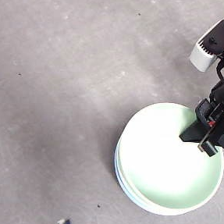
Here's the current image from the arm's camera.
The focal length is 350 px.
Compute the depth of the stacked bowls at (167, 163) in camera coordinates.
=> 460 millimeters
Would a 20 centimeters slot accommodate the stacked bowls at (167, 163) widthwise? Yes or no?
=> yes
